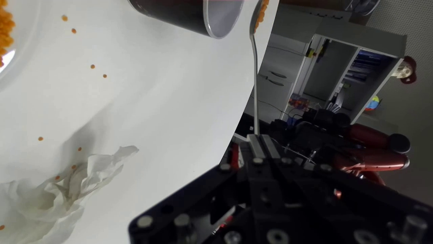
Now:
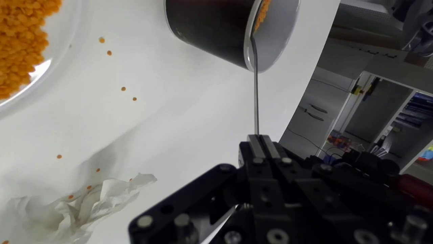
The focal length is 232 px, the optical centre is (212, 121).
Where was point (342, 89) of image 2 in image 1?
[297, 54]
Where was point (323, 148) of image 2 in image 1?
[286, 111]
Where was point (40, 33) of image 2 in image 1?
[5, 14]
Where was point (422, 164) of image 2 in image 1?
[368, 113]
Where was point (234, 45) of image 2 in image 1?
[194, 12]
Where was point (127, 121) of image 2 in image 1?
[101, 99]
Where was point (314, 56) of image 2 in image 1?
[268, 22]
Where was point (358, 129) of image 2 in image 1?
[314, 90]
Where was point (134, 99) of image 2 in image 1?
[104, 76]
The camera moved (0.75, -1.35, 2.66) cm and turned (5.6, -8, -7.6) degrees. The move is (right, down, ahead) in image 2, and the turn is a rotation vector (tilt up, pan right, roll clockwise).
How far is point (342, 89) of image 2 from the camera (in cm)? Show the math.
Same point in image 1: (297, 54)
Lens distortion: small
Without the rotation = (297, 54) rotated by (-5.6, 8, 7.6) degrees = (341, 89)
Shift in x = 341 - 342 = -1 px, too small to triangulate
Depth by eye ≈ 200.8 cm
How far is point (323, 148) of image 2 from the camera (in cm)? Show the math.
Same point in image 1: (286, 111)
Lens distortion: small
Without the rotation = (286, 111) rotated by (-5.6, 8, 7.6) degrees = (323, 146)
Shift in y = 146 - 148 = -2 px, too small to triangulate
Depth by eye ≈ 250.6 cm
